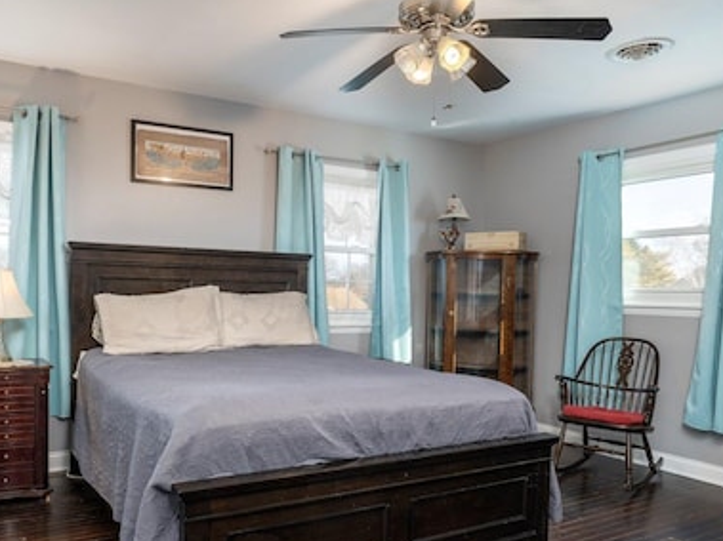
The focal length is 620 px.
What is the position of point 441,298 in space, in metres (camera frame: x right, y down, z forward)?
(0.65, 0.24, 5.28)

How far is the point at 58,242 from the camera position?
3.62 meters

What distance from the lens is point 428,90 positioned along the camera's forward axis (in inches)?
167

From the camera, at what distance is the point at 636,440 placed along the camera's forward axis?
15.1 feet

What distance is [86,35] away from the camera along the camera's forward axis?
325 cm

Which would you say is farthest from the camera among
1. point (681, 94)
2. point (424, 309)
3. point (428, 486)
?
point (424, 309)

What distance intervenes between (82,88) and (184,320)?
5.40ft

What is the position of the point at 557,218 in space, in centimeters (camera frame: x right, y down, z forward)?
(155, -41, 522)

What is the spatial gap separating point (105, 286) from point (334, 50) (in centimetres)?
198

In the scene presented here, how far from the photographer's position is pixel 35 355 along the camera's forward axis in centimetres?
351

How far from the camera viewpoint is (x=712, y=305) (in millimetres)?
4101

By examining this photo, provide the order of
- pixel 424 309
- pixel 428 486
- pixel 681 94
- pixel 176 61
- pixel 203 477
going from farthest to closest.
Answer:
pixel 424 309 > pixel 681 94 > pixel 176 61 > pixel 428 486 > pixel 203 477

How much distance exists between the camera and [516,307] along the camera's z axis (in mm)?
5086

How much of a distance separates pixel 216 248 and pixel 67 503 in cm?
192

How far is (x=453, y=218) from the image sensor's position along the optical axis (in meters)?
5.23

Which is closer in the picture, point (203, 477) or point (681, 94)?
point (203, 477)

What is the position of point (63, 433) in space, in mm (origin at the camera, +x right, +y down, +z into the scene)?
(-1892, 1037, 3721)

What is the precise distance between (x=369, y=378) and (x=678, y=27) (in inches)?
92.2

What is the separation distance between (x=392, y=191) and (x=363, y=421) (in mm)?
3168

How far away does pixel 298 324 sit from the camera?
4.12m

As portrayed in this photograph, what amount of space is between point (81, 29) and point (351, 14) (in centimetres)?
142

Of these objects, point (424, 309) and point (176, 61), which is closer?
point (176, 61)

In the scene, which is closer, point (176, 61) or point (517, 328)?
point (176, 61)
